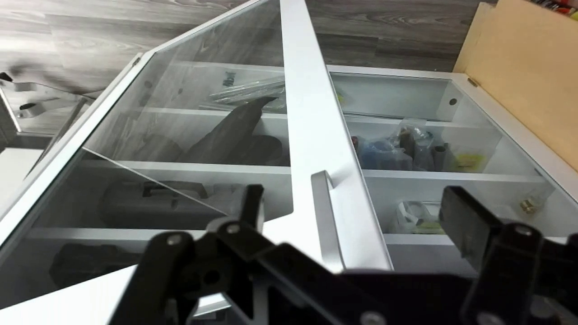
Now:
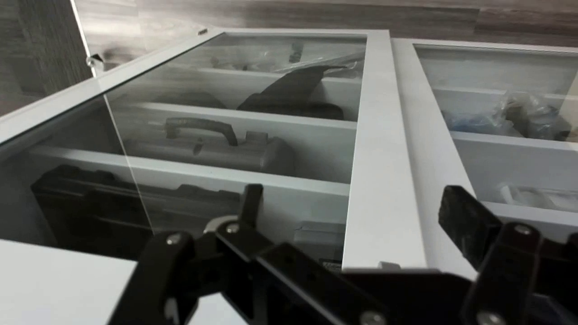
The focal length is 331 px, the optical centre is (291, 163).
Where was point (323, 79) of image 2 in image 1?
[262, 116]
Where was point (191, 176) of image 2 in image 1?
hidden
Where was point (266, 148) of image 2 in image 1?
[233, 198]
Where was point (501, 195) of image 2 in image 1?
[399, 209]
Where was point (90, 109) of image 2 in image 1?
[64, 180]
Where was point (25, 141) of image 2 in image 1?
[25, 230]
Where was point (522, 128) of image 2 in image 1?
[410, 149]
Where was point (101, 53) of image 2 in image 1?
[8, 70]
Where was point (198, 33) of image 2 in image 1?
[133, 64]
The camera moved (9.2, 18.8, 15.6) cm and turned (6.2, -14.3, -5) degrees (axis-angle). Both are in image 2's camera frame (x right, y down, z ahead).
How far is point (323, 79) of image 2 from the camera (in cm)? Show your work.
Match in image 1: (262, 116)
Lens distortion: small
Corrected for the turn = (262, 116) rotated by (-6.2, 14.3, 5) degrees = (348, 153)
Disparity in y = 153 - 79 = 74 px
Pixels from centre = 153 - 163 = -10 px
Depth = (focal length * move down - pixels from centre * move ahead) / disparity = (331 * 18.8 - (-10) * 15.6) / 74 = (6222.8 - (-156)) / 74 = 6378.8 / 74 = 86.2 cm
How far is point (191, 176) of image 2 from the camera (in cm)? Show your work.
Match in image 1: hidden, so can't triangulate
Estimated depth ~ 48.7 cm
